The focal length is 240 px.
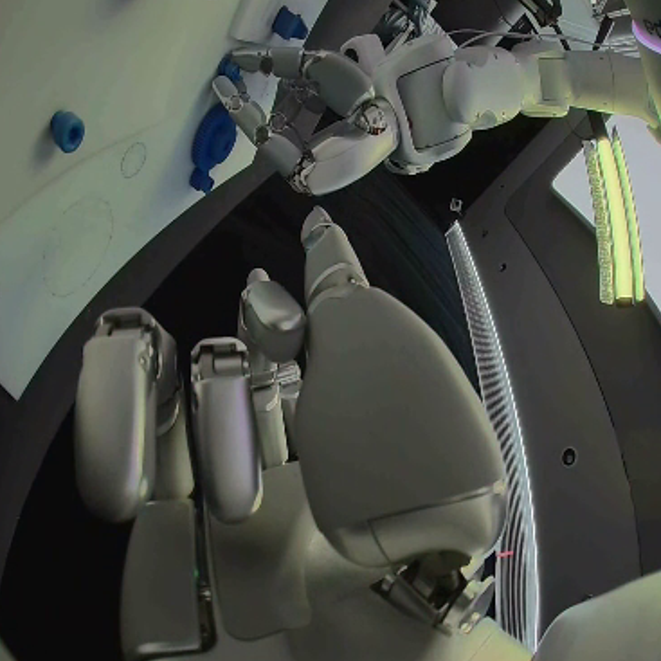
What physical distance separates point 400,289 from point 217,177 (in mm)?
1221

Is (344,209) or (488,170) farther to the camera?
(488,170)

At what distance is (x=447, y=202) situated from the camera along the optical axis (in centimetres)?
274.0

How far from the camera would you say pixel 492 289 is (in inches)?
85.72

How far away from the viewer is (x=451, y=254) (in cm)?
276.2

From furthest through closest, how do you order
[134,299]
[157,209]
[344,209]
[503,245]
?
[503,245]
[344,209]
[134,299]
[157,209]

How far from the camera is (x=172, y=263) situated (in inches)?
11.74

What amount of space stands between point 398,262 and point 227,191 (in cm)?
130.7

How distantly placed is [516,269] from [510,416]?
46.98 inches

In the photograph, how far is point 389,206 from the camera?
6.000 feet

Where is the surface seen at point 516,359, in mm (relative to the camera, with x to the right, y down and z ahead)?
(1608, 218, 1749)

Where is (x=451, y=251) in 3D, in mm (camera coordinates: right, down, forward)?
(1528, -788, 2780)

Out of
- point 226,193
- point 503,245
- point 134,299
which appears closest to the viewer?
point 134,299

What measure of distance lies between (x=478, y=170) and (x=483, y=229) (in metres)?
0.676

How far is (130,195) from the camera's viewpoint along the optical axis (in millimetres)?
137

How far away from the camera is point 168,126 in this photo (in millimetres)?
134

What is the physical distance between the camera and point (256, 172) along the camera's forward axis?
444 mm

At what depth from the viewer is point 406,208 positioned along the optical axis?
84.59 inches

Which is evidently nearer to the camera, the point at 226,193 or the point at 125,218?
the point at 125,218

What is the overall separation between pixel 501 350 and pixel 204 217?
235.9 cm

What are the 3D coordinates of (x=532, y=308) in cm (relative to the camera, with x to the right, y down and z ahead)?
(181.9, -13.4, 174.4)

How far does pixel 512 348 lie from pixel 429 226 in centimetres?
139.6

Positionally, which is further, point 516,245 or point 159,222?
point 516,245
